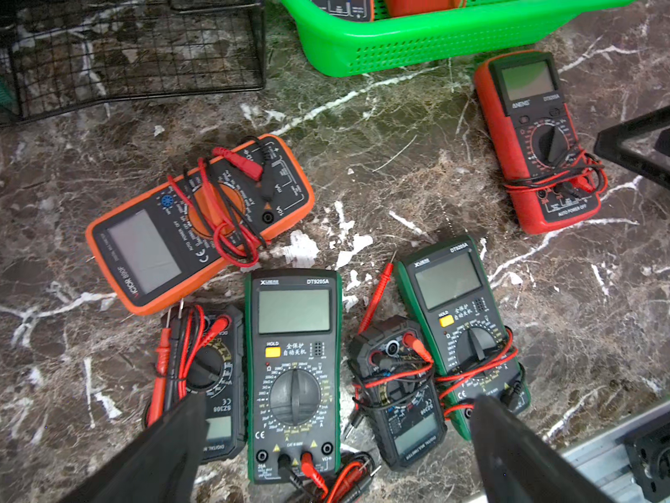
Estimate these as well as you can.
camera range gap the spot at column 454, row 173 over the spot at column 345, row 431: 44 mm
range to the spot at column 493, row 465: 85 mm
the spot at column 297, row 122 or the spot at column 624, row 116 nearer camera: the spot at column 297, row 122
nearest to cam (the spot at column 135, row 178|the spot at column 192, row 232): the spot at column 192, row 232
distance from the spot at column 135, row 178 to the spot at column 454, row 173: 326 mm
